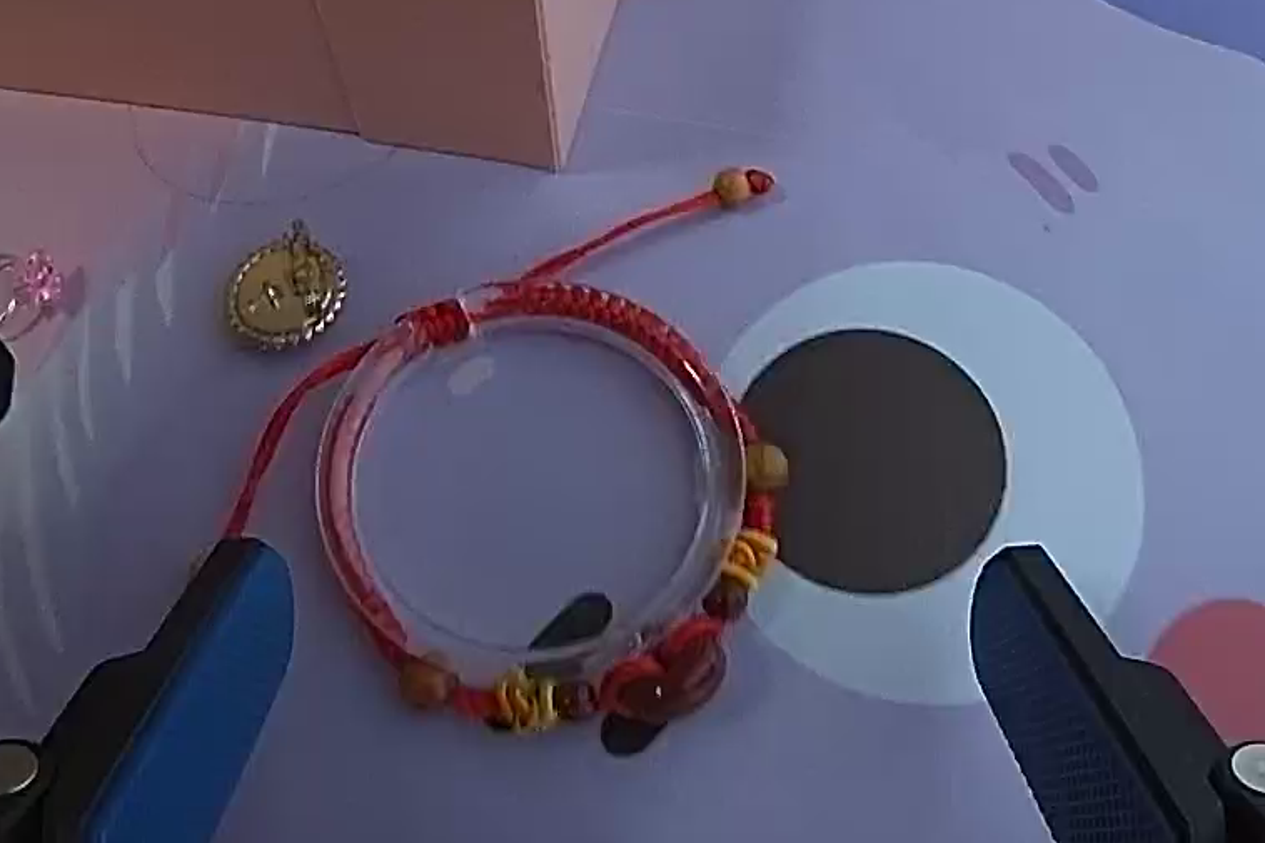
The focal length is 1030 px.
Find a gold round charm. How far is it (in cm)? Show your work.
Location: (289, 296)
Endpoints: (235, 344), (330, 249)
Apparent span = √((330 − 235)² + (344 − 249)²) = 134 px
Physical span ≈ 2.1 cm
Distance from the camera = focal length × physical span ÷ apparent span = 1030 × 2.1 ÷ 134 = 16.1 cm
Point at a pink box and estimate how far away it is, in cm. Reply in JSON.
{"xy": [189, 20], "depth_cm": 15.3}
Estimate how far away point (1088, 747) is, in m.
0.08
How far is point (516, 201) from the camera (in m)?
0.16
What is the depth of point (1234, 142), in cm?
17.1
